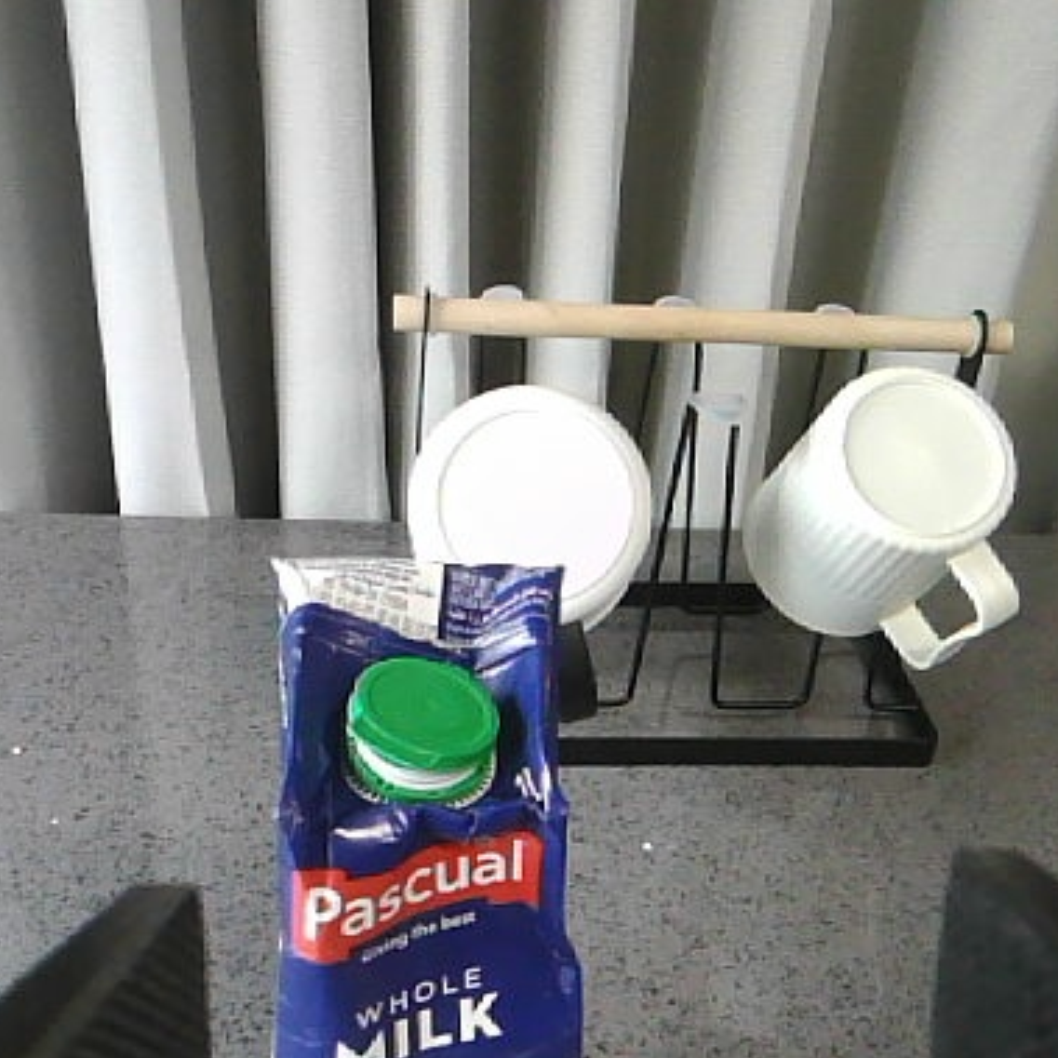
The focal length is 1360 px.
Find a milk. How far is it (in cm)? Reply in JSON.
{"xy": [425, 975], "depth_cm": 28.2}
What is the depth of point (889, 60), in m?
0.66
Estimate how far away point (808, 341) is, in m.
0.54
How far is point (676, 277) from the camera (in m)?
0.69
